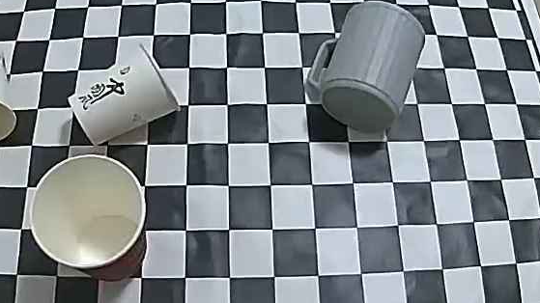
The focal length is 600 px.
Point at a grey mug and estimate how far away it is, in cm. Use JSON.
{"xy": [360, 75], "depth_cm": 51.4}
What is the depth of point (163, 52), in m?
0.617
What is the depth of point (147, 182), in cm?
55.2
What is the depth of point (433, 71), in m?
0.603
